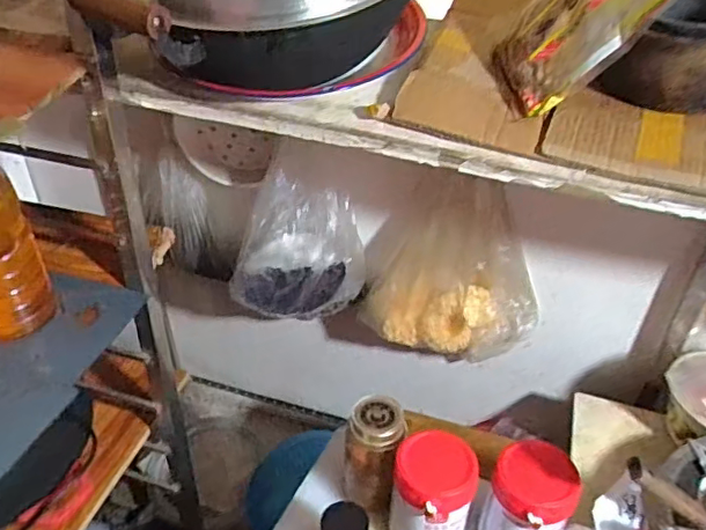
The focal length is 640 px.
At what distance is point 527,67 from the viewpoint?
28.33 inches

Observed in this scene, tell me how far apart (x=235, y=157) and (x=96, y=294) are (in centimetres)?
33.9

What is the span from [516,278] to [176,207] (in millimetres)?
601

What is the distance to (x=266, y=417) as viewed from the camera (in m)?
1.53

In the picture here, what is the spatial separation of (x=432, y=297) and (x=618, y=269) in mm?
293

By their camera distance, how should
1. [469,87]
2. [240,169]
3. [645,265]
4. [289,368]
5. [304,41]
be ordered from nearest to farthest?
[304,41] < [469,87] < [645,265] < [240,169] < [289,368]

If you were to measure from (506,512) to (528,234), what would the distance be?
417 mm

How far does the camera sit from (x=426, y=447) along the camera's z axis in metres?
0.79

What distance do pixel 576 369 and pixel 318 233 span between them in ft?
1.72

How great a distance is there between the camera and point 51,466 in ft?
3.42

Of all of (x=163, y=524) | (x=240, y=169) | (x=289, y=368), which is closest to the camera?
(x=240, y=169)

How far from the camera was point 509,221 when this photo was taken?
3.190 ft

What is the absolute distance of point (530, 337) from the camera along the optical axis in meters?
1.13

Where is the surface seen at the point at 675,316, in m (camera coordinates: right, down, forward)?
(0.500, 0.080, 1.001)

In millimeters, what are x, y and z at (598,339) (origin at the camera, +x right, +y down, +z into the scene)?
(413, 125, 1082)

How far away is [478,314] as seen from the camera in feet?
3.51

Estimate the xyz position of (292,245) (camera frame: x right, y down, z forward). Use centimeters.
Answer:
(-9.5, -3.0, 101.0)

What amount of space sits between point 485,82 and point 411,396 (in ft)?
2.45

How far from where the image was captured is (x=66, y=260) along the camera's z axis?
97.3 centimetres

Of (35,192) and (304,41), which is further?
(35,192)

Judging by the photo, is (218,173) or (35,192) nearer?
(218,173)

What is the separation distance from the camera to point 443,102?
2.390ft

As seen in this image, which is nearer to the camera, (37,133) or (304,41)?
(304,41)
